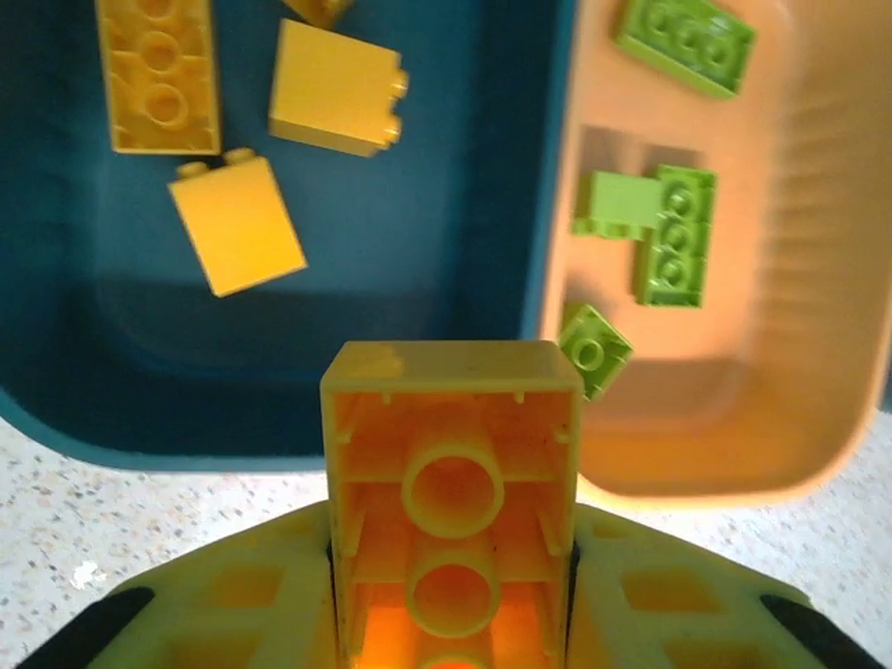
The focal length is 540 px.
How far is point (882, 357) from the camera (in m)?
0.229
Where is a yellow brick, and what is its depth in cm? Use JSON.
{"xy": [453, 418], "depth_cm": 6.9}
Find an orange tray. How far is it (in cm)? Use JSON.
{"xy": [781, 460], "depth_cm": 24.1}
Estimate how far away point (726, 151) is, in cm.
26.6
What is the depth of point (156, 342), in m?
0.206
